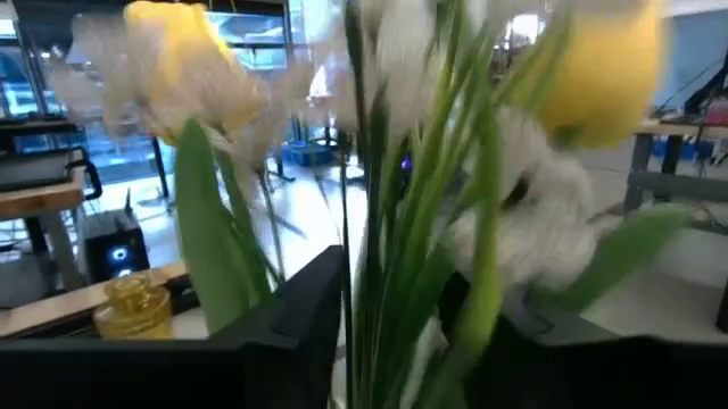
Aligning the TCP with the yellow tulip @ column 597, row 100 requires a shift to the right.
